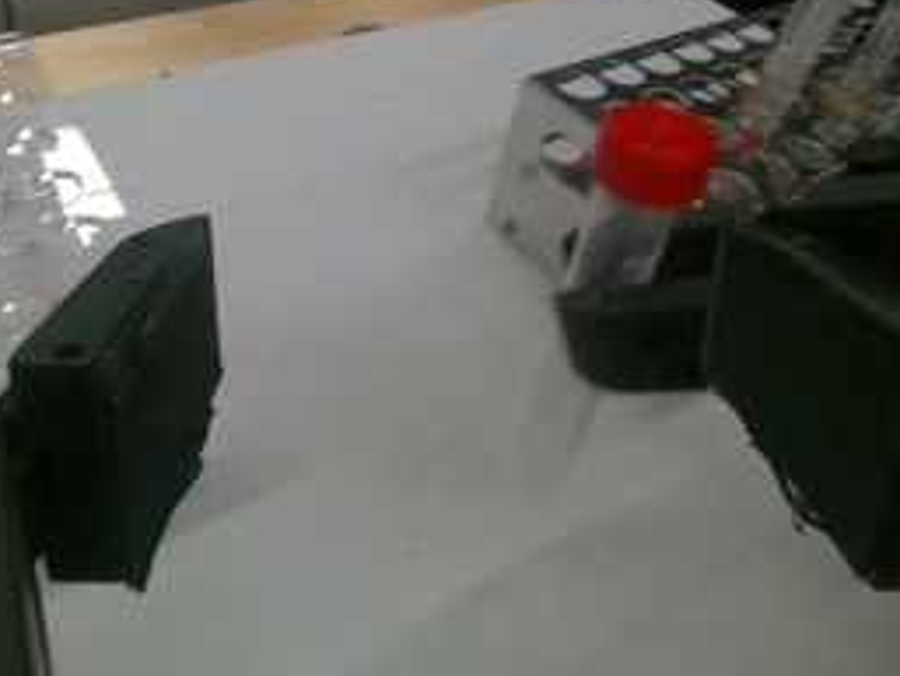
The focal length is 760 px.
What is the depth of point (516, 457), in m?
0.254
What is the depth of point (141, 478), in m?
0.075
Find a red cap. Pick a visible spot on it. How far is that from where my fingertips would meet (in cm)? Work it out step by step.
Where the fingertips would meet: pixel (453, 298), depth ≈ 11.2 cm
Red cap: pixel (656, 141), depth ≈ 13.1 cm
Ahead = object depth - fingertip depth = 13.1 - 11.2 = 1.9 cm
Right of the fingertips ≈ 3.7 cm
Down from the fingertips ≈ -2.6 cm
Total distance = √(ahead² + right² + down²) = √(1.9² + 3.7² + (-2.6)²) = 4.9 cm
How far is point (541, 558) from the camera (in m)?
0.230
